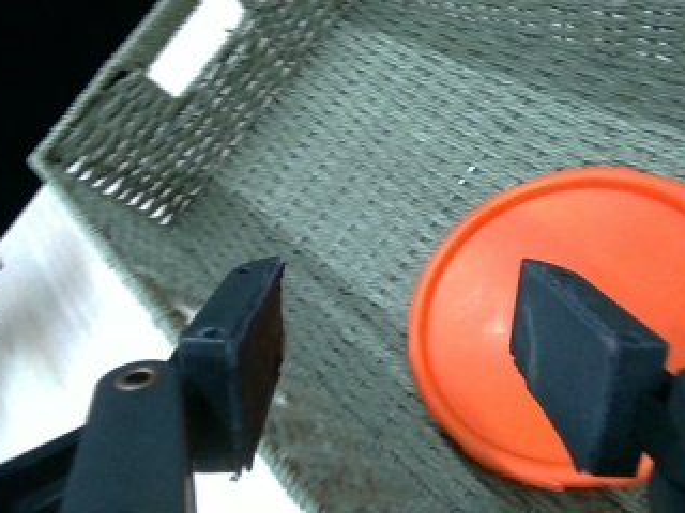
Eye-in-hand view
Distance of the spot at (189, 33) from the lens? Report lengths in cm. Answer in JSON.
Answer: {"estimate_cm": 49.7}
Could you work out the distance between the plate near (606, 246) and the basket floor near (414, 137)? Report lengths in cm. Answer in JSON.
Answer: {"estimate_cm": 14.2}
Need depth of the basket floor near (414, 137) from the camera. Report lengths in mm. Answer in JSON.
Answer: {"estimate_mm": 309}
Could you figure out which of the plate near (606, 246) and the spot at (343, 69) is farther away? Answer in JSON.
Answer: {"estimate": "spot at (343, 69)"}
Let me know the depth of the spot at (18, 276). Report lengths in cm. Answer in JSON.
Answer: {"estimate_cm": 48.2}
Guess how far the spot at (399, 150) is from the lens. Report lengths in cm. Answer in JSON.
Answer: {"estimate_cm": 31.1}
